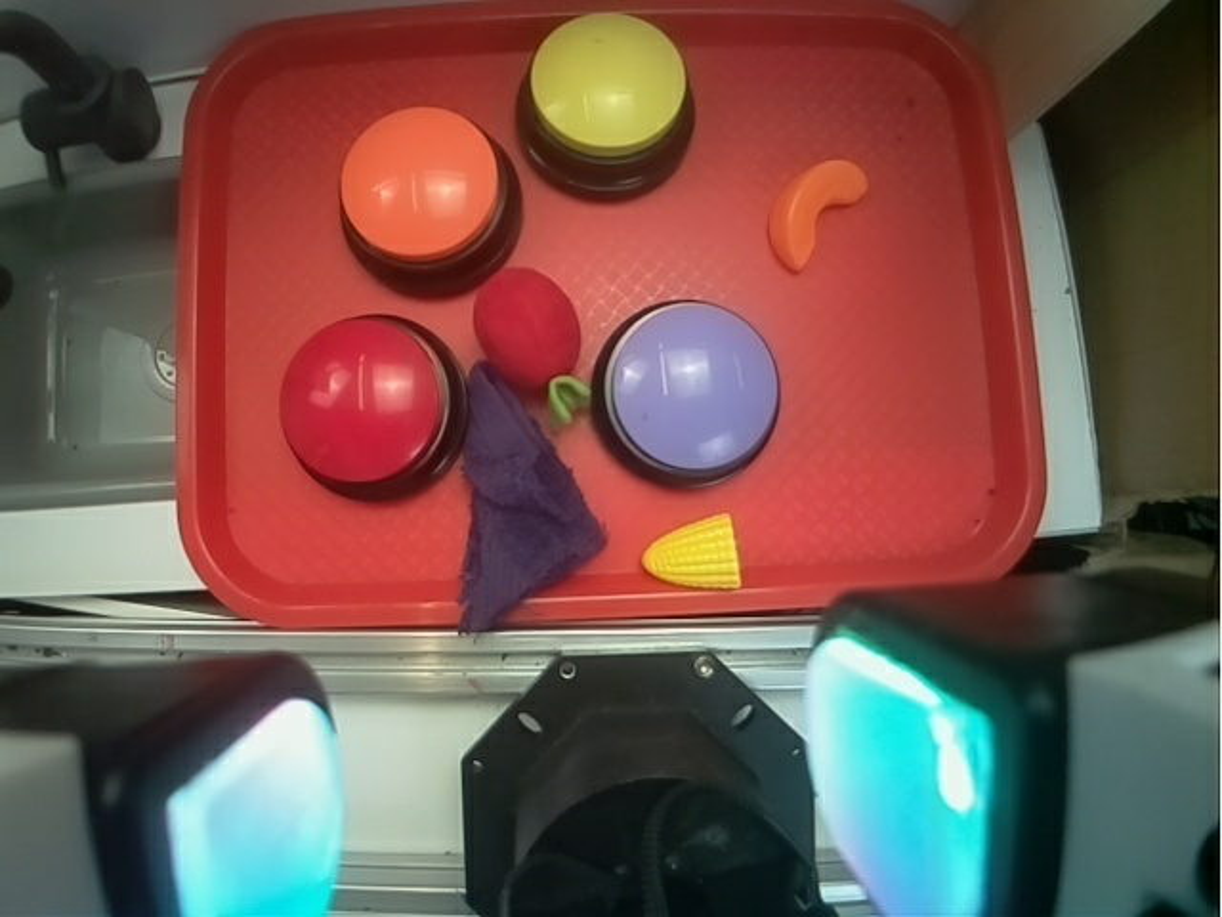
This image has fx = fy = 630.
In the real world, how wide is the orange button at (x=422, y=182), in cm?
~6.9 centimetres.

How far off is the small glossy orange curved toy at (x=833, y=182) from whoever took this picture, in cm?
~29.7 centimetres.

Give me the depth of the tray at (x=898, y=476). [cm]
~30.2 centimetres.

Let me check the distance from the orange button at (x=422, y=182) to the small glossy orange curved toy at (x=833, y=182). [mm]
~193 millimetres.

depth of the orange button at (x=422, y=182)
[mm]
~272 millimetres.

